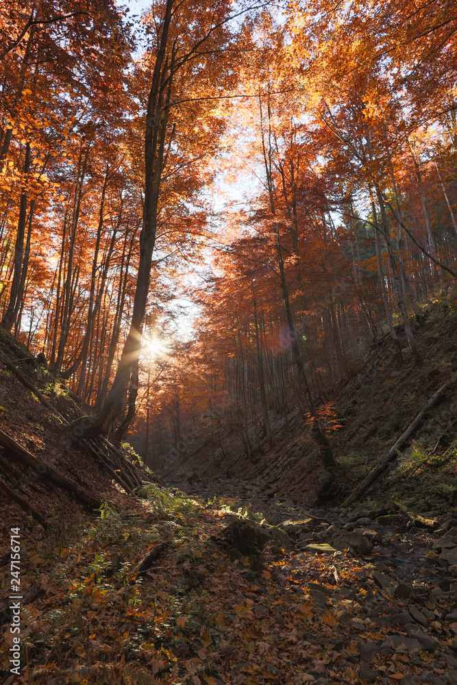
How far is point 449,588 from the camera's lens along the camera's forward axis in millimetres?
4531

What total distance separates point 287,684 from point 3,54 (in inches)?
434

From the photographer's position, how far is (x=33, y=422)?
6812 millimetres

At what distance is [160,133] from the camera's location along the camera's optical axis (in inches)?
320

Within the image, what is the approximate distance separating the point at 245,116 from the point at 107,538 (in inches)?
571

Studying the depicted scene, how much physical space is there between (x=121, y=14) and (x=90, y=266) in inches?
488

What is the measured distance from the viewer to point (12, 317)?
10.3m

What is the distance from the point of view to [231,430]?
27.1 meters

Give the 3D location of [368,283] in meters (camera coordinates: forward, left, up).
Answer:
(19.38, -8.07, 3.38)

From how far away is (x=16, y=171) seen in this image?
31.9 feet

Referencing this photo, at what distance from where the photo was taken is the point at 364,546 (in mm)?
6020

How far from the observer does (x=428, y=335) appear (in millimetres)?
13359

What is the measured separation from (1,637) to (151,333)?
53.3 feet

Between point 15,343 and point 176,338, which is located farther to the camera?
point 176,338

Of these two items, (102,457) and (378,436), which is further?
(378,436)

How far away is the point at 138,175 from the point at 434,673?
43.1 ft

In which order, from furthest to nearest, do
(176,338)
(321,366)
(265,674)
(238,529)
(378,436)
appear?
(321,366) > (176,338) > (378,436) > (238,529) > (265,674)

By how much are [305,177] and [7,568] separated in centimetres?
1691

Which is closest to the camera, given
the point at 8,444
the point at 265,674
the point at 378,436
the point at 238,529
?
the point at 265,674

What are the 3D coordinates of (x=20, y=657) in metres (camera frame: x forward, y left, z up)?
(2.49, 1.55, -2.34)

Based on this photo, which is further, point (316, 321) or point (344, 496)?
point (316, 321)

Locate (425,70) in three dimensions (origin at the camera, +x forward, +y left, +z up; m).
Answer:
(8.13, -4.77, 6.60)

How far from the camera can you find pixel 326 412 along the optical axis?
1070 cm
